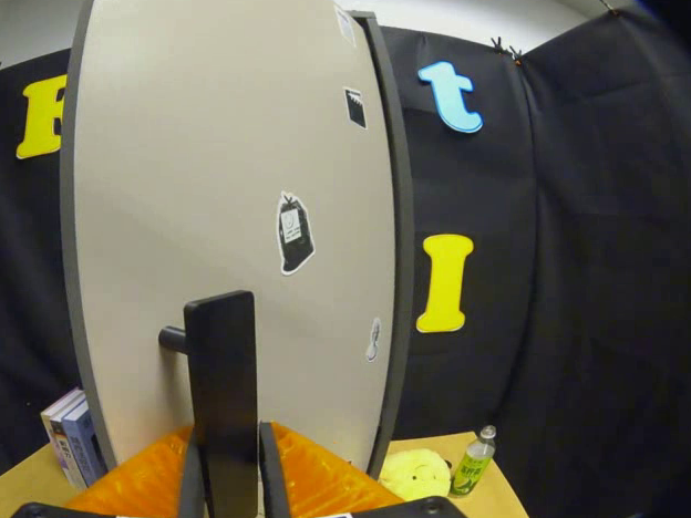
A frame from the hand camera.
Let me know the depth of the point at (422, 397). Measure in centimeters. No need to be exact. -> The point at (422, 397) sits about 38 centimeters away.
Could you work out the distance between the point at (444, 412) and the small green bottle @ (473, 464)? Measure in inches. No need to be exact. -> It comes to 7 inches.
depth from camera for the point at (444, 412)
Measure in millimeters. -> 378 millimeters or so.
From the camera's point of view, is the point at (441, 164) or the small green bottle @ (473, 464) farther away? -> the point at (441, 164)
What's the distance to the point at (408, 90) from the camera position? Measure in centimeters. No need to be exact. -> About 35 centimeters.
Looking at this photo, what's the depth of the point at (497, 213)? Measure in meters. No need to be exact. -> Estimated at 0.37 meters.
